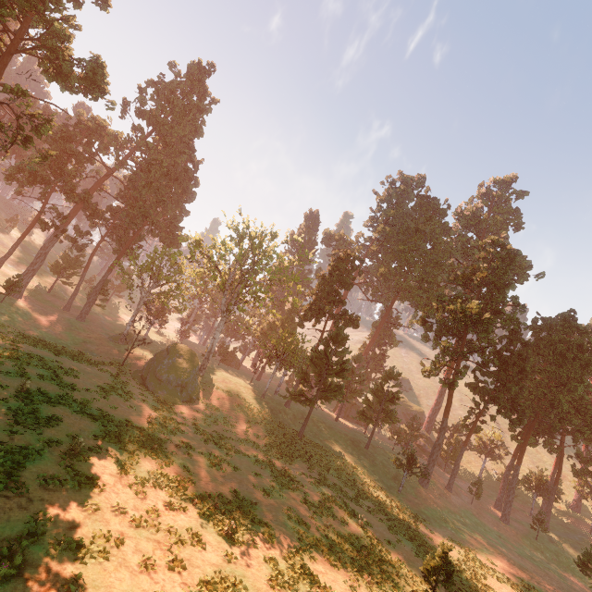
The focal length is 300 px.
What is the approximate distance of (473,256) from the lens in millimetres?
56531

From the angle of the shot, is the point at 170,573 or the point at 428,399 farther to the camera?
the point at 428,399

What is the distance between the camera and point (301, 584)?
14.3 m

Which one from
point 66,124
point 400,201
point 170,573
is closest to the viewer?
point 170,573

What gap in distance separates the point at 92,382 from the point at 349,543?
2299 cm

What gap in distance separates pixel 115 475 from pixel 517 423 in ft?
147

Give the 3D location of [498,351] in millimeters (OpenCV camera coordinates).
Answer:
(28763, 7833, 42125)

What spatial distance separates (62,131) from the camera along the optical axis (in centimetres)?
3816

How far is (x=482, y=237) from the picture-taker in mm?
62656

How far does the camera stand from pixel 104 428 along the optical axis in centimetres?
1875

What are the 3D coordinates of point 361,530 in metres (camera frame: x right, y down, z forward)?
(4.88, 17.55, 22.16)

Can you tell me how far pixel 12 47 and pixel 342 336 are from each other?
130 ft

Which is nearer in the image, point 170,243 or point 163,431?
point 163,431

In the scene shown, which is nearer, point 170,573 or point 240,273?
point 170,573

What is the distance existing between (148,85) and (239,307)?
35.7 metres

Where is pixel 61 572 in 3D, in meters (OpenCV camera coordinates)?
(-7.54, 8.88, 9.52)

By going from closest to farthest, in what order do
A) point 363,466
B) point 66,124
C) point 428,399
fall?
point 363,466
point 66,124
point 428,399

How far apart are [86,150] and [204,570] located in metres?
48.0

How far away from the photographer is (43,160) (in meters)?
22.8

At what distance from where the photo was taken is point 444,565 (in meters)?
16.5

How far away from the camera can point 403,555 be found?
21344 millimetres

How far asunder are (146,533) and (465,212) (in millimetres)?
69263

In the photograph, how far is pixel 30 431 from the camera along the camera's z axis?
1517 cm
